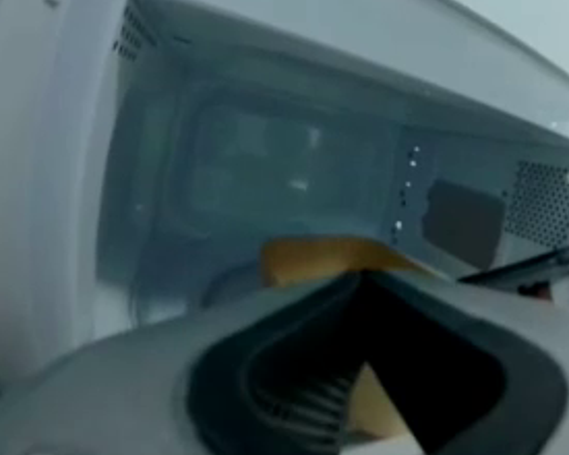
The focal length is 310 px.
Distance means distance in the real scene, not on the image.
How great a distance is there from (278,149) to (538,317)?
0.343m

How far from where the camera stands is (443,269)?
357 millimetres

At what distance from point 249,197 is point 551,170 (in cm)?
33.0

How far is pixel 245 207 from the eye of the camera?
0.394 m

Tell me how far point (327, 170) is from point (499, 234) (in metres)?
0.227

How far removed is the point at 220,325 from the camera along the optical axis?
3.31 inches

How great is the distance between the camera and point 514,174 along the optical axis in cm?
25.8

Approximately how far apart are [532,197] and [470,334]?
25.6 centimetres

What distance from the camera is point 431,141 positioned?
1.218ft

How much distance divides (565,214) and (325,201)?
28.9 cm

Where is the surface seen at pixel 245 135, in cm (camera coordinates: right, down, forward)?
(-4.8, -10.5, 35.9)

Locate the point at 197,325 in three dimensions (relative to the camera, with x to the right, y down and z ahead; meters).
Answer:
(-0.022, 0.026, 0.086)

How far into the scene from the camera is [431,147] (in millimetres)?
373

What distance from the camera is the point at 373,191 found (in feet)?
1.467

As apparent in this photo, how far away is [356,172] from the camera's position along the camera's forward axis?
0.428 meters

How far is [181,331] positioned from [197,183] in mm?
300

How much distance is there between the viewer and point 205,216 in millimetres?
382

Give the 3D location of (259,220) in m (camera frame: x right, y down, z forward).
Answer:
(-0.031, -0.009, 0.407)
